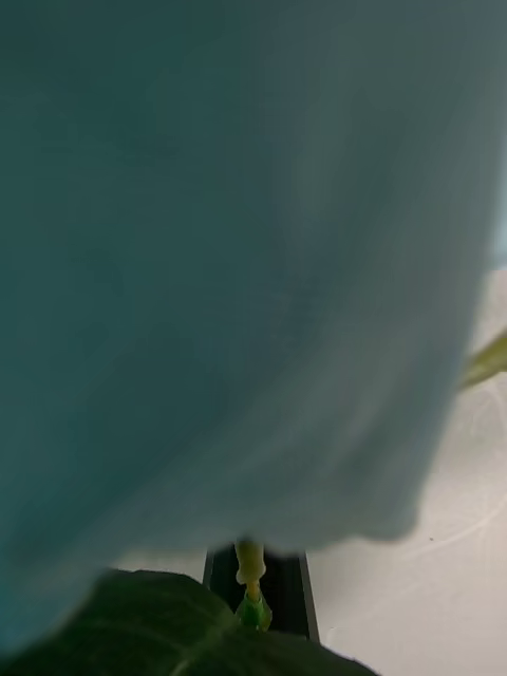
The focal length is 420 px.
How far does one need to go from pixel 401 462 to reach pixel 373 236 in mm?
71

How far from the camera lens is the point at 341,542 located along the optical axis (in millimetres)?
124

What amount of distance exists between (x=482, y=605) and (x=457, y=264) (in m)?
0.100

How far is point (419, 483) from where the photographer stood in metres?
0.132

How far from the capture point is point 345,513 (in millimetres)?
126

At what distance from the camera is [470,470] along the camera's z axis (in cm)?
11.7

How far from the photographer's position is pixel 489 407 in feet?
0.380

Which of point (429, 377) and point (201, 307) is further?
point (429, 377)

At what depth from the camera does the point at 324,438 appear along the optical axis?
119 millimetres

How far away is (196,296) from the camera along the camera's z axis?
0.106 metres

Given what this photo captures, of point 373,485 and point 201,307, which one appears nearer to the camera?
point 201,307

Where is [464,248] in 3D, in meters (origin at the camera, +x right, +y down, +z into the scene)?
(0.065, -0.027, 0.125)

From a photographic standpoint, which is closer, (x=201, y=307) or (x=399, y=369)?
(x=201, y=307)

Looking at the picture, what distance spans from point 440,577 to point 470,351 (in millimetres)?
67

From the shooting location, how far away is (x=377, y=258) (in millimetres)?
119

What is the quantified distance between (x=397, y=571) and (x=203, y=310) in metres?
0.094

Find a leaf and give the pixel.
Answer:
(179, 631)

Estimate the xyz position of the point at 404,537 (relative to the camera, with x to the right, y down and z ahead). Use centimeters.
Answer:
(4.5, 5.8, 12.0)
